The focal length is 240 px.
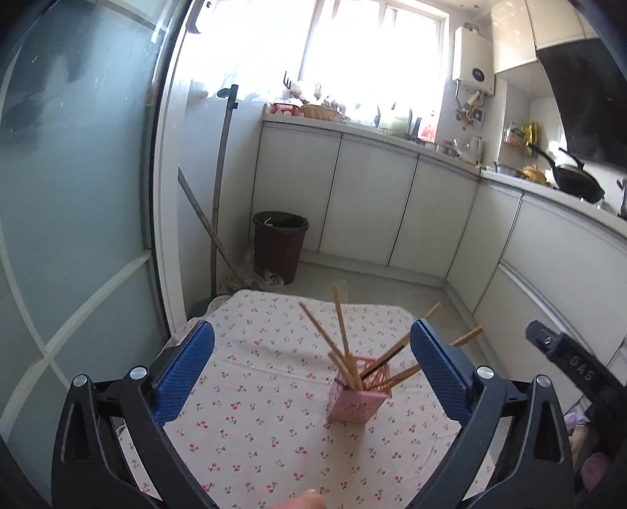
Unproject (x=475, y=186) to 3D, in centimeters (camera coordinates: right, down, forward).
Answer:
(91.2, -38.9, 109.5)

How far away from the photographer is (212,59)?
1.537ft

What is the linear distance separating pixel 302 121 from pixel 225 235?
2.158ft

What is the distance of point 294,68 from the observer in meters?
1.306

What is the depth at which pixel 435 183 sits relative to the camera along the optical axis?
3.686 feet

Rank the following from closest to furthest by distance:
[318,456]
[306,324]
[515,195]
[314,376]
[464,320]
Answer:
[318,456] → [314,376] → [306,324] → [515,195] → [464,320]

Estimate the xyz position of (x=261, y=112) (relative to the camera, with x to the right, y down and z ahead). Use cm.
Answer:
(-25.4, -70.4, 102.0)

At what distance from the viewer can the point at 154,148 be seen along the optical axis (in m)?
0.280

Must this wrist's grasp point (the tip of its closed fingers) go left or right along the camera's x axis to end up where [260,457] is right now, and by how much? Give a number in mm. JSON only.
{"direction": "left", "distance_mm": 75}

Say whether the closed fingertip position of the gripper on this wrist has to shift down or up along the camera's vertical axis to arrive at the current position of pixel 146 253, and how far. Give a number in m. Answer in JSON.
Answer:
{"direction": "up", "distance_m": 0.038}

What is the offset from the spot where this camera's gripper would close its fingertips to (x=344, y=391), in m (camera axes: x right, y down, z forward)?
(0.043, 0.149, 0.158)

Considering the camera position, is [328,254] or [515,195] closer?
[515,195]

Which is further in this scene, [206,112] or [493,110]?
[493,110]

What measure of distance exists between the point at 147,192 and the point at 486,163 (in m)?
1.907

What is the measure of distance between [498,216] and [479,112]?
1.099 metres

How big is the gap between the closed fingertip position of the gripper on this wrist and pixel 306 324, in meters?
0.424

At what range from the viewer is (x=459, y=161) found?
1051 mm

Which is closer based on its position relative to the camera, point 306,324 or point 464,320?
point 306,324

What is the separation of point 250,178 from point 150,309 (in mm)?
903

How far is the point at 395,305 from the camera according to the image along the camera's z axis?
1164 millimetres

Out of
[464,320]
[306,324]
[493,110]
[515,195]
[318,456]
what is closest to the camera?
[318,456]

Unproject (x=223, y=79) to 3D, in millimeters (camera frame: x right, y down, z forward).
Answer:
(-285, -562, 581)

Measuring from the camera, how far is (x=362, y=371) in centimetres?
35.3

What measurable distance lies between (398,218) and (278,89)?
101.2 centimetres

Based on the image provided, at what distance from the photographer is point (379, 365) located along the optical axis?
34.3 cm

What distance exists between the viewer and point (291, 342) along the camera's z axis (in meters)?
0.477

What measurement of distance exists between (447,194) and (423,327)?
1292 millimetres
